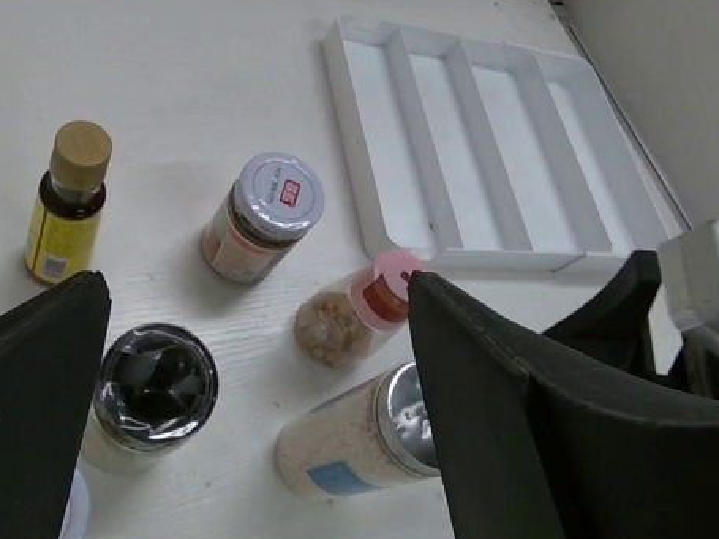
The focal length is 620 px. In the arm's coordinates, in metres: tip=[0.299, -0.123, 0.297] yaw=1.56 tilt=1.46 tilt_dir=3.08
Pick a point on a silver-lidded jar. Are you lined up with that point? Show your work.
Silver-lidded jar: at (365, 440)
Spot straight below the gripper: (119, 450)
Gap right in the picture: about 0.120 m
Gap up in the picture: about 0.005 m
Picture right, in the arm's axes = (cos(yaw), sin(yaw)) = (cos(1.56), sin(1.56)) = (0.011, 1.000)
Picture up, in the arm's axes = (-sin(yaw), cos(yaw)) = (-1.000, 0.011)
Move = gap right * picture right + gap up * picture up = 0.120 * (0.011, 1.000) + 0.005 * (-1.000, 0.011) = (-0.004, 0.120) m
Goal = tip + move = (0.299, -0.123) + (-0.004, 0.120) = (0.295, -0.003) m
Distance to move = sqrt((-0.004)^2 + 0.120^2) = 0.120 m
Lined up (within 0.02 m)? 0.120 >= 0.02, so no
